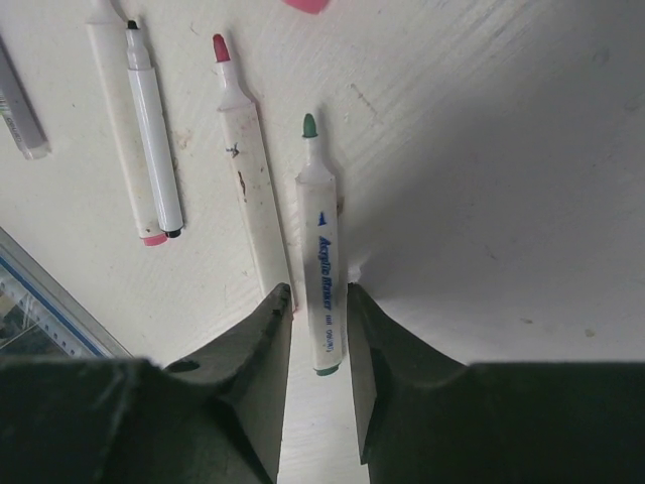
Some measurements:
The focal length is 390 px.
Prompt: Give the range difference of the uncapped green-tipped pen barrel near (x=320, y=252) relative to the surface at (x=573, y=214). Report lengths in centimetres. Round it. Answer in a sentence.
Response: The extra depth of the uncapped green-tipped pen barrel near (x=320, y=252) over the surface at (x=573, y=214) is 4 cm.

Prompt: Say the depth of the surface at (x=101, y=224). Report lengths in centimetres. Round it. Answer in a sentence.
Response: From the lens, the surface at (x=101, y=224) is about 21 cm away.

Prompt: Estimate the camera's range to the surface at (x=511, y=378). Report lengths in centimetres. Round it. Answer in a sentence.
Response: The surface at (x=511, y=378) is at a depth of 3 cm.

Prompt: Now determine: the surface at (x=615, y=254) or the surface at (x=25, y=151), which is farther from the camera? Answer in a sentence.
Response: Comparing the surface at (x=25, y=151) and the surface at (x=615, y=254), the more distant object is the surface at (x=25, y=151).

Prompt: How far do you reckon the surface at (x=511, y=378) is from the uncapped green-tipped pen barrel near (x=320, y=252) in centimetres? Round it. Answer in a sentence.
Response: In the real scene, the surface at (x=511, y=378) and the uncapped green-tipped pen barrel near (x=320, y=252) are separated by 11 cm, point to point.

Prompt: At what distance from the camera does the surface at (x=299, y=136) appear in centimetres? Round it. Answer in a sentence.
Response: In camera coordinates, the surface at (x=299, y=136) has a depth of 13 cm.

Prompt: At what distance from the camera does the surface at (x=512, y=155) appear in centimetres? Round it. Answer in a sentence.
Response: Relative to the camera, the surface at (x=512, y=155) sits at a depth of 10 cm.

Prompt: Kindly provide the distance between the surface at (x=615, y=254) and the surface at (x=25, y=151). Report lengths in centimetres. Round it. Answer in a sentence.
Response: Taking depth into account, the surface at (x=615, y=254) and the surface at (x=25, y=151) are 25 cm apart.

